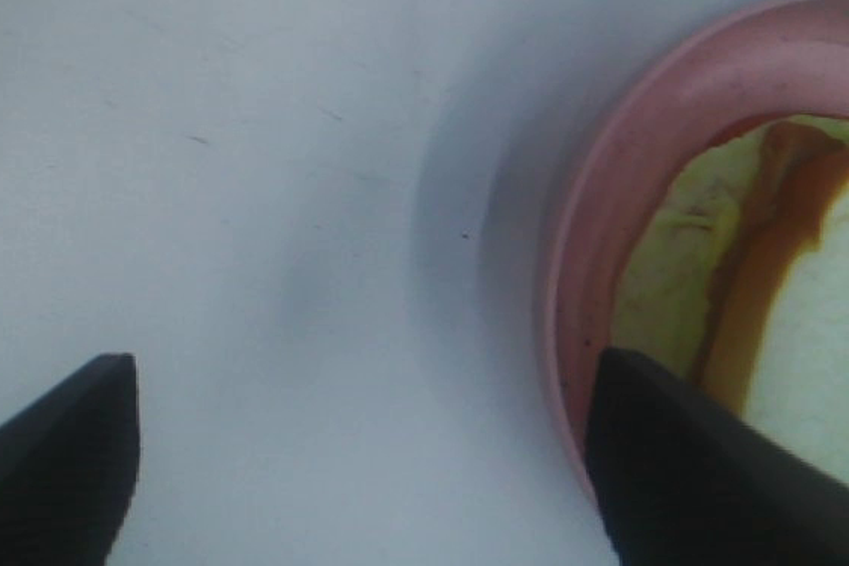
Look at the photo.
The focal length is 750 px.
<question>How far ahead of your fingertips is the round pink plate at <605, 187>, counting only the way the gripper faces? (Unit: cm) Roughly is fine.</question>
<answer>14 cm</answer>
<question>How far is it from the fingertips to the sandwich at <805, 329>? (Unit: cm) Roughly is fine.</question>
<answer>17 cm</answer>
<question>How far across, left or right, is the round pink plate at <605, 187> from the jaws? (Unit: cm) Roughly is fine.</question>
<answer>Right 8 cm</answer>
